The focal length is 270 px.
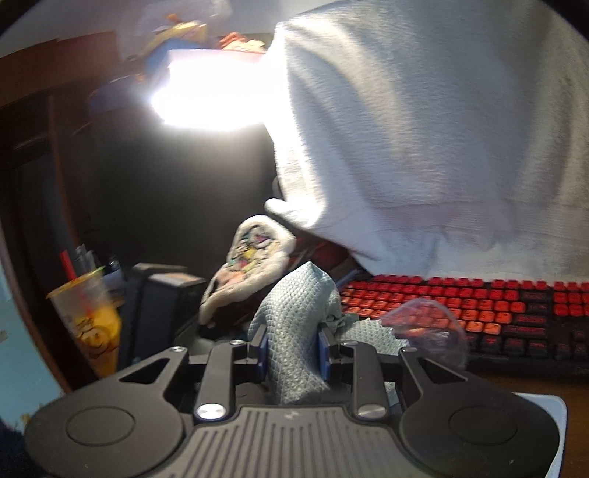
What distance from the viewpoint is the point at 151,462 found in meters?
0.037

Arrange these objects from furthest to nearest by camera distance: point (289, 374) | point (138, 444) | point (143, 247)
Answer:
point (143, 247) > point (289, 374) > point (138, 444)

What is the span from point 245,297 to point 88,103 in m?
0.429

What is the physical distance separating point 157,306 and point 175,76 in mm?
454

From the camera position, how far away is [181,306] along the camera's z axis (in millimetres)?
143

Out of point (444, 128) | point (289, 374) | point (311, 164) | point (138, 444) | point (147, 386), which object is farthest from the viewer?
point (311, 164)

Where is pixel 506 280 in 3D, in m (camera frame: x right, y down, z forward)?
(0.244, 0.015, 0.242)

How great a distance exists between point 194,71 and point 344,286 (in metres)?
0.466

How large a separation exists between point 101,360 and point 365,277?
0.378 metres

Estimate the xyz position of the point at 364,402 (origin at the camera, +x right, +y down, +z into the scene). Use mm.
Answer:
(18, 34, 60)

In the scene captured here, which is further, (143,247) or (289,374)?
(143,247)

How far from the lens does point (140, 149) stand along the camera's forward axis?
366 millimetres

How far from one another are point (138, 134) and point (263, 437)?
46.9cm

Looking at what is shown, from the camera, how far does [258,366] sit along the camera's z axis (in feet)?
0.318

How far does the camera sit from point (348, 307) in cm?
34.0

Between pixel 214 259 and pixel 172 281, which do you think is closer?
pixel 172 281

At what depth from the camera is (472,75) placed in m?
0.193

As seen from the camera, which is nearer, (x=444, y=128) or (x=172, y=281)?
(x=172, y=281)

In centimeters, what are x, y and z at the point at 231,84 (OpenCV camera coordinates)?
(-11.8, -35.4, 43.4)

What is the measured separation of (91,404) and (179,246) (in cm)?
41.2

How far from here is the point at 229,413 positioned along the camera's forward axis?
2.25 inches

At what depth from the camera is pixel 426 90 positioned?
0.230 metres

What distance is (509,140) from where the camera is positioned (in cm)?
20.6
